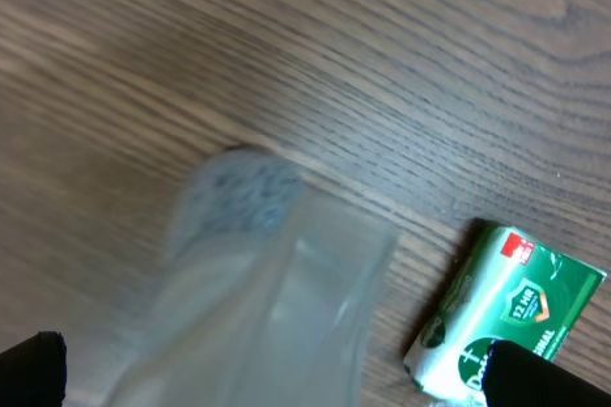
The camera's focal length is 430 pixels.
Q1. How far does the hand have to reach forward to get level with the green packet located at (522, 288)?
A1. 8.4 centimetres

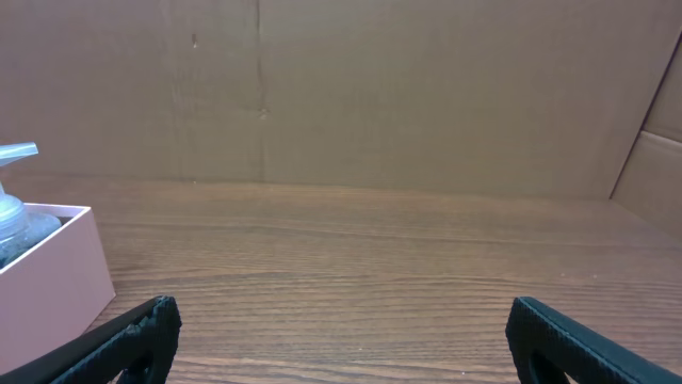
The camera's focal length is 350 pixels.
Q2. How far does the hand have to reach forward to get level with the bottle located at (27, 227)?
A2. 16.4 centimetres

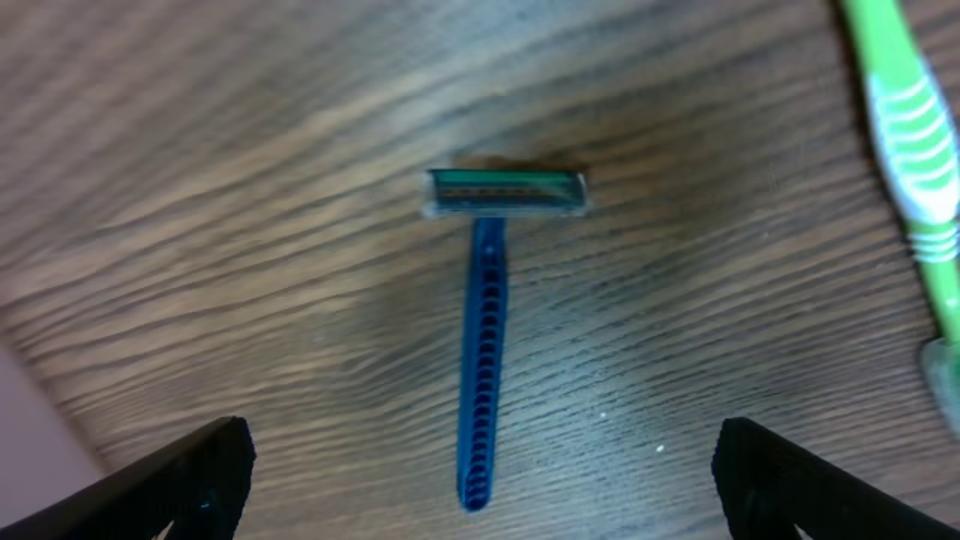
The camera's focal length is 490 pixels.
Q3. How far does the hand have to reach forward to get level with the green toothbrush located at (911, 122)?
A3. 3.9 centimetres

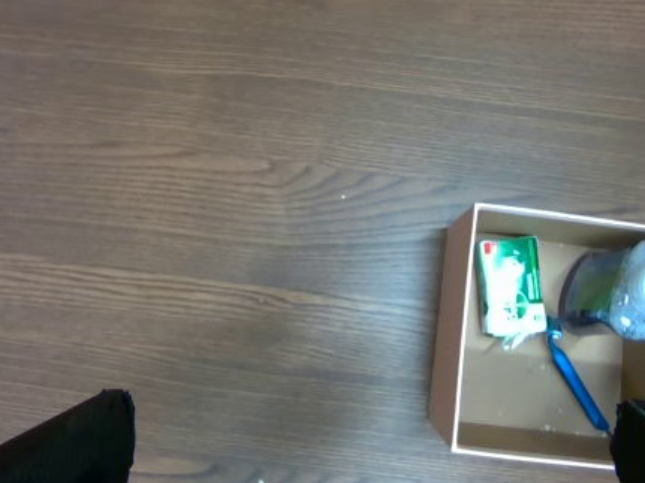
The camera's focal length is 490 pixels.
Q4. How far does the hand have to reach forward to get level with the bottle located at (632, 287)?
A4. 24.2 centimetres

